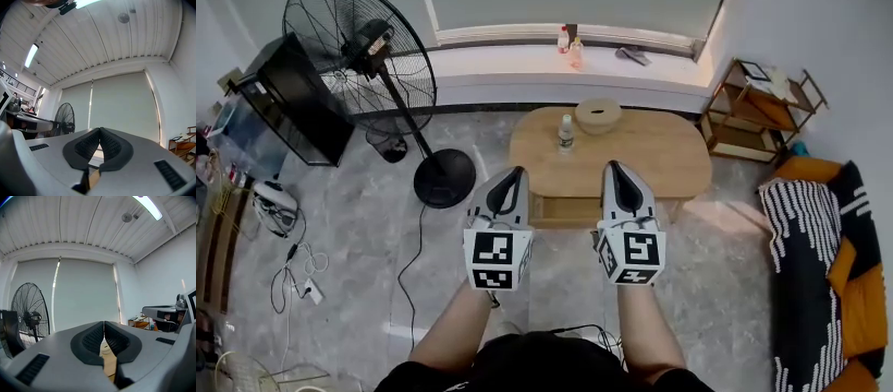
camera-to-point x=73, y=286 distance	1.5 m
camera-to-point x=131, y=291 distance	1.9 m
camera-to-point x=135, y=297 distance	1.9 m
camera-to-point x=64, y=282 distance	1.5 m
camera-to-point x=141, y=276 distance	2.1 m
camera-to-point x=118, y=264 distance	2.0 m
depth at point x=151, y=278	1.7 m
